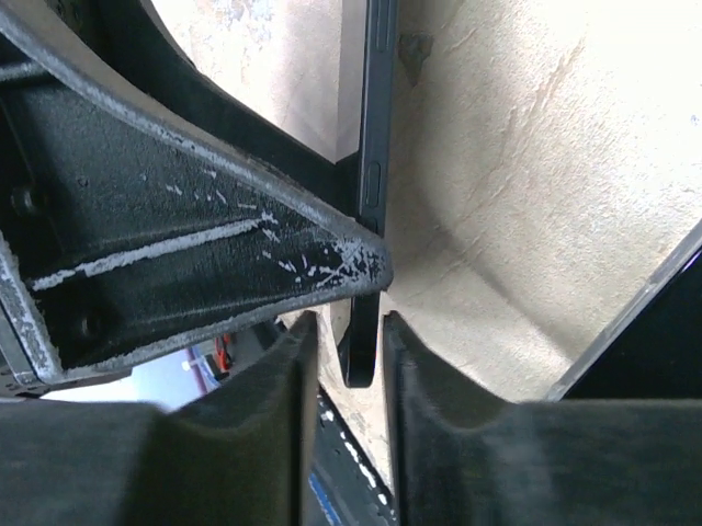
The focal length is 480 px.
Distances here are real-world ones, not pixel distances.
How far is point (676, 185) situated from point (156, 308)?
125 millimetres

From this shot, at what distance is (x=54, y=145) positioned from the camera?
0.10 meters

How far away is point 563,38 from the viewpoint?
0.404 ft

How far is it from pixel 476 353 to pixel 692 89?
10.3 cm

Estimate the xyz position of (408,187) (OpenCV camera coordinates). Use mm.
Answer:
(22, -28, 181)

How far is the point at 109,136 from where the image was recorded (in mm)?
98

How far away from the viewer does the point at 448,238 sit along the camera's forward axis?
0.17 metres

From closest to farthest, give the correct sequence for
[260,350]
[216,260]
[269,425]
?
[269,425] < [216,260] < [260,350]

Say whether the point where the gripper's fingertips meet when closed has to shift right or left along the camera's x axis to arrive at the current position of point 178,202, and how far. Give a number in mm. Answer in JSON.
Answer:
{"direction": "left", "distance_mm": 38}

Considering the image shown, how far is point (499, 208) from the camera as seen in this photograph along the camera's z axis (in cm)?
15.0

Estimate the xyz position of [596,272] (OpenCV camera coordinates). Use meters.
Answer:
(0.068, 0.003, 0.130)

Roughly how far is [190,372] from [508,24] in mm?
391

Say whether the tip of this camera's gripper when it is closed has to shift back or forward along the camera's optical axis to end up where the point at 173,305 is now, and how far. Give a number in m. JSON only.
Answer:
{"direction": "back", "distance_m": 0.037}

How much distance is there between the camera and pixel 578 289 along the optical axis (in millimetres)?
136

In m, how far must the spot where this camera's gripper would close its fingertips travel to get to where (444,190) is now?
0.06

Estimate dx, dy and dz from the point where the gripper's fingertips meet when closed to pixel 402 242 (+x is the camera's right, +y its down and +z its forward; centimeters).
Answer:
(2.0, -2.6, 4.1)

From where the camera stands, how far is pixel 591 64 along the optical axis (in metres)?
0.12

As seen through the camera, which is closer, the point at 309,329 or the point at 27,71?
the point at 27,71

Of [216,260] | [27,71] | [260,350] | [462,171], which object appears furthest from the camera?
[260,350]

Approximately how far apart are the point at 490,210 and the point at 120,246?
108mm

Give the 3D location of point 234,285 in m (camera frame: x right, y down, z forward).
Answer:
(-0.028, 0.005, 0.113)

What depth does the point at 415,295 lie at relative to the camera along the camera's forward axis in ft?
0.63

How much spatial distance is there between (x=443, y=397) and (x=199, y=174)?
0.07 meters

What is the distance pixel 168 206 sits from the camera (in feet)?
0.35

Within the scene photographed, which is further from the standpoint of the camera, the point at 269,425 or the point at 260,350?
the point at 260,350
